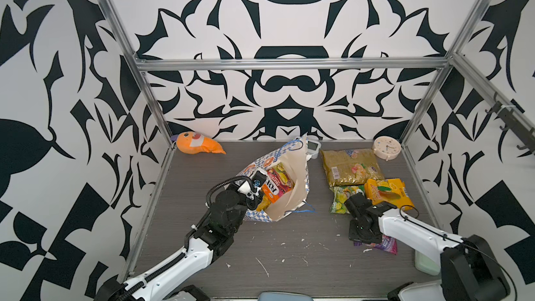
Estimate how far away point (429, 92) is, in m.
1.039
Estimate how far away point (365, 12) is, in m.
0.828
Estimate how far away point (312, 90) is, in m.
1.069
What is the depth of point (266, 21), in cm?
85.3
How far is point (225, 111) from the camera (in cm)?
115.1
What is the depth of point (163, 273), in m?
0.476
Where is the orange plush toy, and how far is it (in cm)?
(187, 143), 111.8 cm
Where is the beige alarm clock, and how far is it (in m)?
(386, 148), 1.176 m
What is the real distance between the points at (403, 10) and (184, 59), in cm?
80.4
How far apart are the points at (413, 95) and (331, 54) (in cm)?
43.0
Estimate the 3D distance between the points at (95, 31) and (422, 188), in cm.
138.6
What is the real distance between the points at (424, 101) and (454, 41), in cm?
25.2
